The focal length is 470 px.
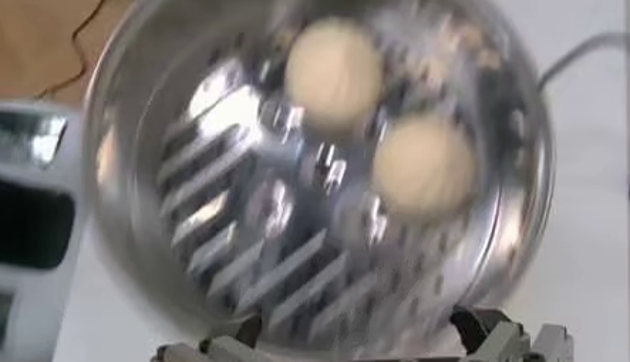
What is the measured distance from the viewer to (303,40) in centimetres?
35.3

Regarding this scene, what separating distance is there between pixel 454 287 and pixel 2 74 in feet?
4.703

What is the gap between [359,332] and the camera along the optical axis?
33.0 cm

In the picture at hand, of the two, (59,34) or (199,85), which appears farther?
(59,34)

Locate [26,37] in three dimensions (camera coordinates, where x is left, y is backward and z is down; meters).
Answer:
(0.810, -1.369, -0.401)

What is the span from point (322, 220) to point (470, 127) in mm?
134

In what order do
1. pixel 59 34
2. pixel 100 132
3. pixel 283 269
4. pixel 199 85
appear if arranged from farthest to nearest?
pixel 59 34 > pixel 199 85 > pixel 283 269 > pixel 100 132

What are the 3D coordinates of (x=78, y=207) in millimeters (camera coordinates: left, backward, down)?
(503, -1015, 59)

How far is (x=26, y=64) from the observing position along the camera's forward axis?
4.416 ft

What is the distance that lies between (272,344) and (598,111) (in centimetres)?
47.3

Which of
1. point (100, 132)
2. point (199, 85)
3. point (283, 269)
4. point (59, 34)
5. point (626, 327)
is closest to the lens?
point (100, 132)

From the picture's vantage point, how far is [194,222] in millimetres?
347

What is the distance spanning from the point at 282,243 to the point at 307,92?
111 mm

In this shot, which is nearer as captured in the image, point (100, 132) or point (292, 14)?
point (100, 132)

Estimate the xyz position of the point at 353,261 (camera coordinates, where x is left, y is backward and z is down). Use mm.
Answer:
(-29, -344, 60)

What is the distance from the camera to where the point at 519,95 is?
31.5 centimetres

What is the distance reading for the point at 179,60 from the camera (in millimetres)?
380

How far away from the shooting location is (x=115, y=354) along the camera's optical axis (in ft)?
1.496

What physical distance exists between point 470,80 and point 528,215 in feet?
0.401

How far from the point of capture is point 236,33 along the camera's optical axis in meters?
0.392

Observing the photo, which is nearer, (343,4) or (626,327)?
(343,4)

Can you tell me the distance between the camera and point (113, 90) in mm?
313

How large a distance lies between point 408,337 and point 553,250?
0.916 feet
